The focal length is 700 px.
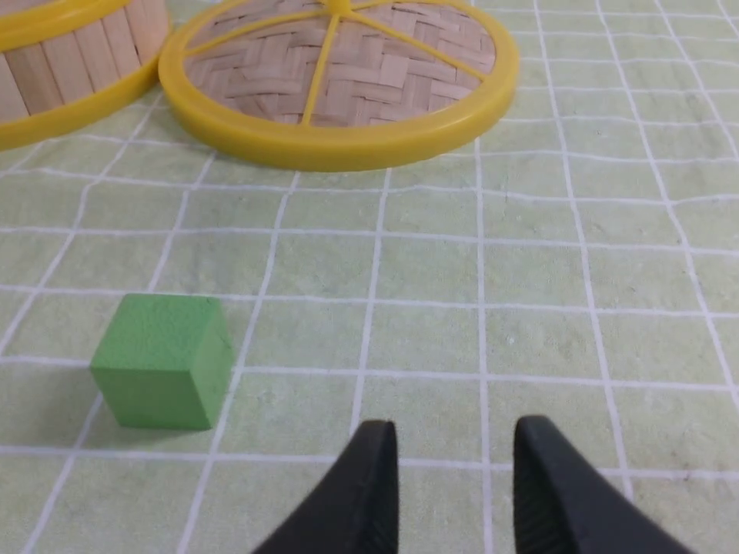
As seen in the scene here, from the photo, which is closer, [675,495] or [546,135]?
[675,495]

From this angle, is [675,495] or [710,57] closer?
[675,495]

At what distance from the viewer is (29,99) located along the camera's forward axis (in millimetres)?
391

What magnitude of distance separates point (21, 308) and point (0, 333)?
0.015 m

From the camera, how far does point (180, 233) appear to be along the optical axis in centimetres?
34.0

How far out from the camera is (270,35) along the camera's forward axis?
425 mm

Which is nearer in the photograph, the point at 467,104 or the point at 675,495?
the point at 675,495

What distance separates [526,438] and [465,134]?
0.987 ft

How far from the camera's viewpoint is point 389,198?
13.90 inches

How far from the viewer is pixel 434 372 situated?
0.892 feet

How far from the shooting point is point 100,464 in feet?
0.820

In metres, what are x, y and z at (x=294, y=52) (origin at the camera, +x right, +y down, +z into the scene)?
(-0.043, -0.129, 0.410)

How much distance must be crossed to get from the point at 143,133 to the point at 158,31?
3.31 inches

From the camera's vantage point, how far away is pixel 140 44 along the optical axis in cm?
43.4

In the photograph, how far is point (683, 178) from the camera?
35.8 cm

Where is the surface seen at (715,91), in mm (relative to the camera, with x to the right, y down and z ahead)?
(215, -115, 423)

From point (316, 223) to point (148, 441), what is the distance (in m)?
0.131

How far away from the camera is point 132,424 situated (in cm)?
25.9

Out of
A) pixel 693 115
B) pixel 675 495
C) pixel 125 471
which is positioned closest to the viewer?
pixel 675 495

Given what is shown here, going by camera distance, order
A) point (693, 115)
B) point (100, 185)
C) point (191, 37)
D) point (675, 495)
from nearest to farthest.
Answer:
point (675, 495) → point (100, 185) → point (693, 115) → point (191, 37)

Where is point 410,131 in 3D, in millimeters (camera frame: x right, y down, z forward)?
(22, -77, 371)

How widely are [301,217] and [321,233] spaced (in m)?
0.016

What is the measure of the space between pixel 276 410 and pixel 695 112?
1.005 ft
